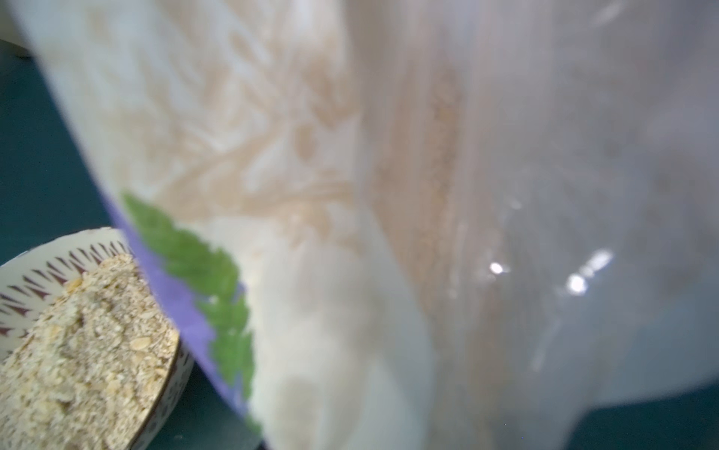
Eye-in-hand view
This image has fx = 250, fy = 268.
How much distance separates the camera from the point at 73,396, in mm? 119 mm
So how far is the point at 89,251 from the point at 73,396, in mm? 70 mm
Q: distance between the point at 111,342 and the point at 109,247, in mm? 53 mm
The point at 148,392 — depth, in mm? 116 mm
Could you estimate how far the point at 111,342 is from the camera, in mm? 129 mm
